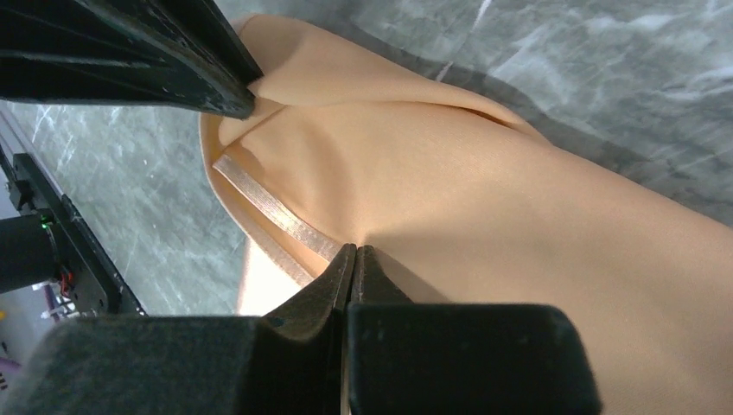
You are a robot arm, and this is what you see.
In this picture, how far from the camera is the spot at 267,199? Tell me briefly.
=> The z-distance from the camera to the spot at 267,199 is 16.2 cm.
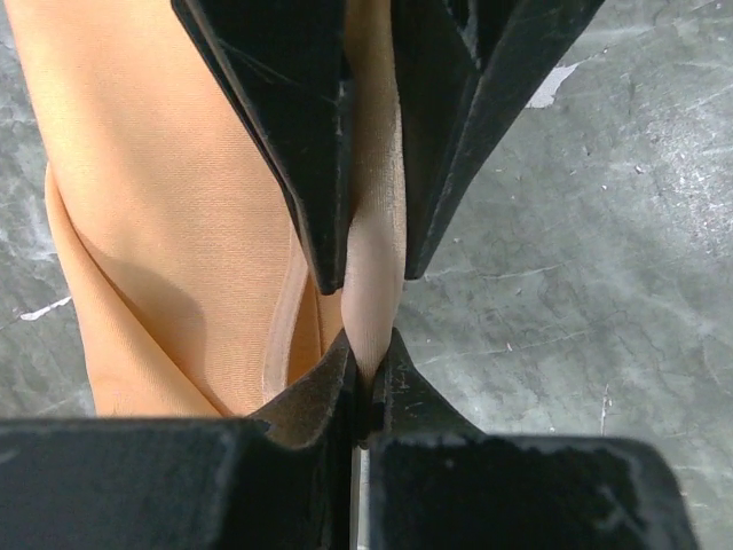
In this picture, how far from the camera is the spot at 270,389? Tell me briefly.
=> The z-distance from the camera to the spot at 270,389 is 17.0 cm.
